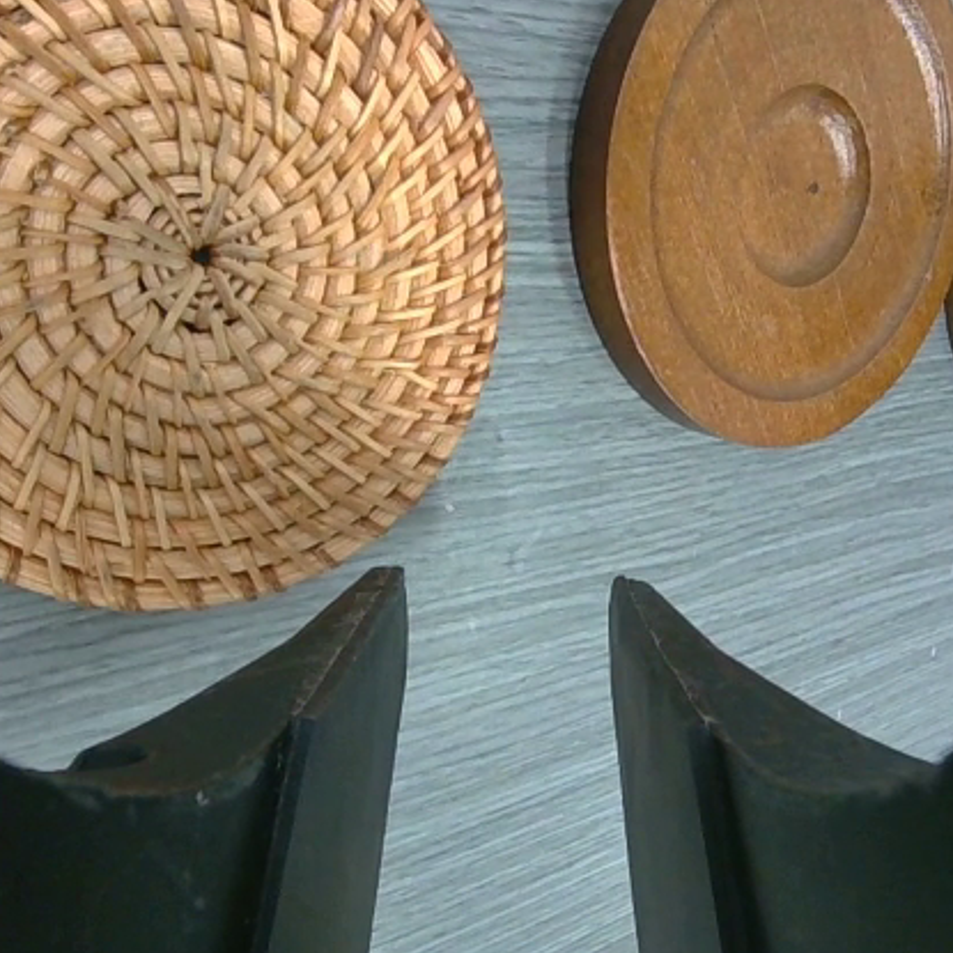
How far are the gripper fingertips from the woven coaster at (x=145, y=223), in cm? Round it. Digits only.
8
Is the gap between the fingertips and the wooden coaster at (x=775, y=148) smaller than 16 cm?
Yes.
